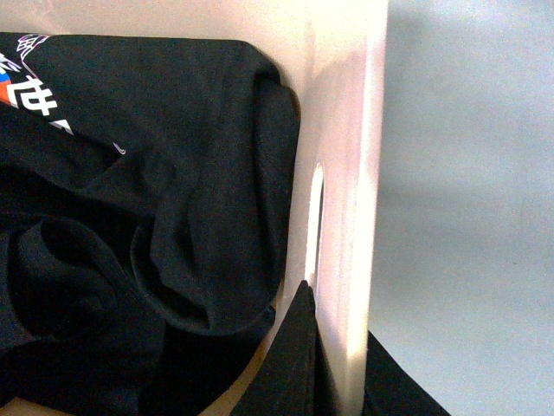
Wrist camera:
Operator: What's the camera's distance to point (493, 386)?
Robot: 275mm.
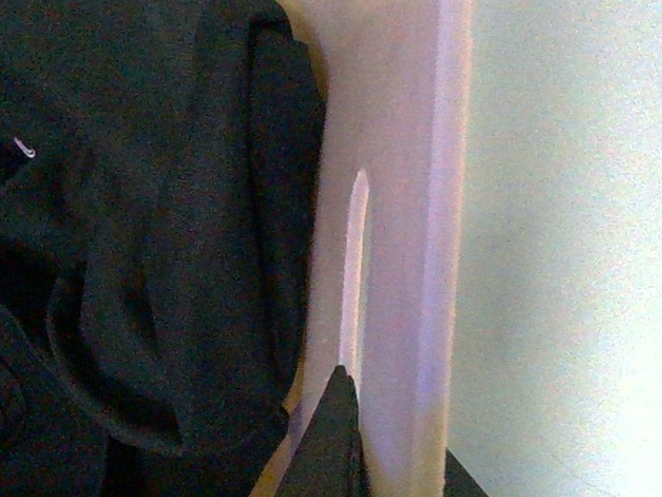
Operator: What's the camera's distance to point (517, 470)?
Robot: 289mm.
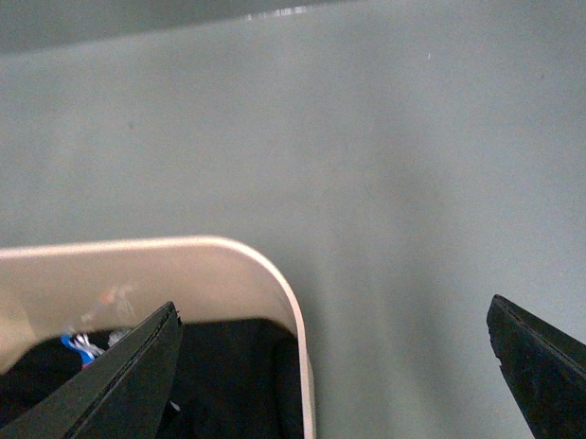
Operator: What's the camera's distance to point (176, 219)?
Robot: 445mm.
